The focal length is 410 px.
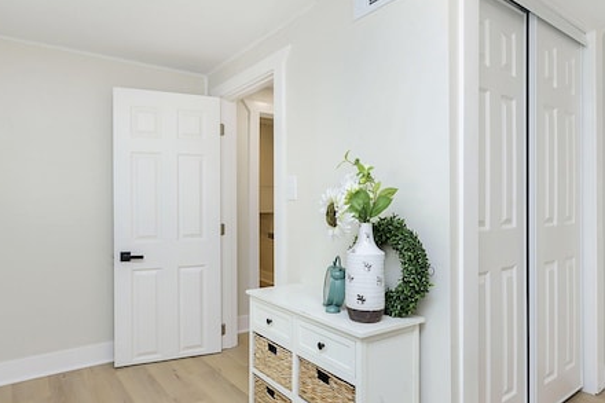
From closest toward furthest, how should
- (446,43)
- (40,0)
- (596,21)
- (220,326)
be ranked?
(446,43), (40,0), (596,21), (220,326)

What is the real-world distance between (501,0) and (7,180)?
3.17 metres

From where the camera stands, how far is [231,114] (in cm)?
343

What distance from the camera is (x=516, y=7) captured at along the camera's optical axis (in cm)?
218

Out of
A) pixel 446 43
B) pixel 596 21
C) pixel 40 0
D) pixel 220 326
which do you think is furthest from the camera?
pixel 220 326

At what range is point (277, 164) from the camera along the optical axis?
2.61 meters

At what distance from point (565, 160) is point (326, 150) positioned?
1.50 m

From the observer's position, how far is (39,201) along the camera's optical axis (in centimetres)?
275

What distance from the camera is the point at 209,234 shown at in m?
3.27

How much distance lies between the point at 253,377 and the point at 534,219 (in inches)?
68.2

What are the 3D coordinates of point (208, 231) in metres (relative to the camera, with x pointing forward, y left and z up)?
(3.26, 0.78, -0.24)

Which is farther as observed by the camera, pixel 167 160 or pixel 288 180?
pixel 167 160

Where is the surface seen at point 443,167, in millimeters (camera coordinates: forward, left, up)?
(1683, -556, 140)

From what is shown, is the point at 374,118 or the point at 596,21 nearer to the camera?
the point at 374,118

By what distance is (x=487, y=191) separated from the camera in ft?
6.54

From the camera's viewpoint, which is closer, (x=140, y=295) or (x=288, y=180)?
(x=288, y=180)

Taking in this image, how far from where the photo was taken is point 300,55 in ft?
8.00

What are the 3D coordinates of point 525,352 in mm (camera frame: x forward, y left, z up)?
(2331, -1189, -811)

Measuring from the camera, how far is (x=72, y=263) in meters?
2.90

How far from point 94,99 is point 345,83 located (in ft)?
6.61

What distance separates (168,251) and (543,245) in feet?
8.12

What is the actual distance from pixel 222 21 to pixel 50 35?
1.20 metres

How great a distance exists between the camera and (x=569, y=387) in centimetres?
265
